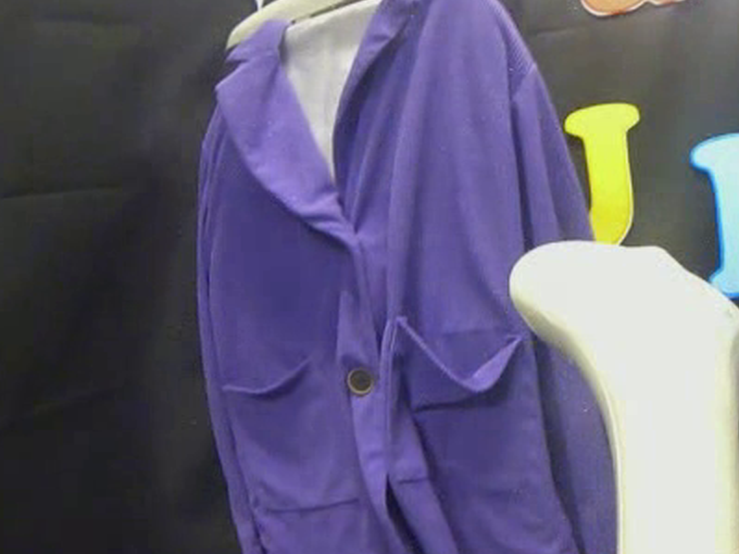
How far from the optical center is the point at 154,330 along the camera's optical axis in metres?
1.069

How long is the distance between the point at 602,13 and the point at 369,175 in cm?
77.6

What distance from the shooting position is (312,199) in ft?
1.690

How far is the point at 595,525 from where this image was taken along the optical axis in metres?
0.419

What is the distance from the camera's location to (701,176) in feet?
2.830

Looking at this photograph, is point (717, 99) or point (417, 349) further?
point (717, 99)

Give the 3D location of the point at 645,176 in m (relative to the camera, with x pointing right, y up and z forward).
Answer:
(0.443, 0.197, 0.917)

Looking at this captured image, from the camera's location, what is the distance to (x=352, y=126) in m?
0.515

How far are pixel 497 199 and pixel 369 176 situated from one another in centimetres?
11.2

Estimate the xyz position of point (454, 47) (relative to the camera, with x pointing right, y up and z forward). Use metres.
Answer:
(0.053, 0.219, 0.481)

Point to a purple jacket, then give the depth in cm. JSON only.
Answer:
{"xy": [388, 278], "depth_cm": 46.8}

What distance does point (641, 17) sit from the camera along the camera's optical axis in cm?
94.0

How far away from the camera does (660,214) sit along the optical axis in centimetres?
89.9

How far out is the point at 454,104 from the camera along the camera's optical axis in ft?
1.558

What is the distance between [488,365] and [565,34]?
0.865m

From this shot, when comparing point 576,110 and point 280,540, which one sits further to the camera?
point 576,110

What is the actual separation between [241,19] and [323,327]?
120.9 centimetres

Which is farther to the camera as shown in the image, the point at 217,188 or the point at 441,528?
the point at 217,188

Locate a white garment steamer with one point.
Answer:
[667,501]
